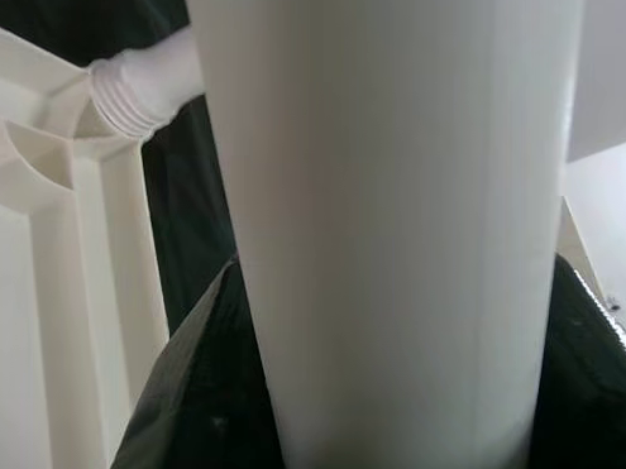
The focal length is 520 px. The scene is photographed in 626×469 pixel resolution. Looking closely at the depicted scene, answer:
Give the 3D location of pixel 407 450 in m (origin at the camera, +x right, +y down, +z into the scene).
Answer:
(0.010, 0.023, 0.055)

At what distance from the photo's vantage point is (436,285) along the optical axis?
5.1 centimetres

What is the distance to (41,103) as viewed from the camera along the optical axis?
1.034 ft

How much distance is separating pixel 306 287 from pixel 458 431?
2.3 centimetres

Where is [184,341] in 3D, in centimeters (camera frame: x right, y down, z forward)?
(-1.6, 1.3, 6.4)

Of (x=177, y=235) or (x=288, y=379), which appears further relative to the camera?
(x=177, y=235)

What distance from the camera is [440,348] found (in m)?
0.052

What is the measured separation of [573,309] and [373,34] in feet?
0.133

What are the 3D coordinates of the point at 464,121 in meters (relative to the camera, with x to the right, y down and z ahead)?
(0.015, -0.011, 0.050)

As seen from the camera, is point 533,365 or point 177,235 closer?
point 533,365

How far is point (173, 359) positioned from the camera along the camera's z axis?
63 millimetres

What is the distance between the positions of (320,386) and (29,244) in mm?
239

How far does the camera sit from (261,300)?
5.8 centimetres

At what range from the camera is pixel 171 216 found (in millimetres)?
383

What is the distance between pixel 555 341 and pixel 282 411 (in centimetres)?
3.3

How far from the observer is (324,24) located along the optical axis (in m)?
0.047

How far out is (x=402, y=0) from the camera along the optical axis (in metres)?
0.044

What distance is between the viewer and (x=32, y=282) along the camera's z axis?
248 millimetres

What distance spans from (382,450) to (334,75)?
0.040 m

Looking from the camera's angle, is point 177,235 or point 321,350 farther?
point 177,235
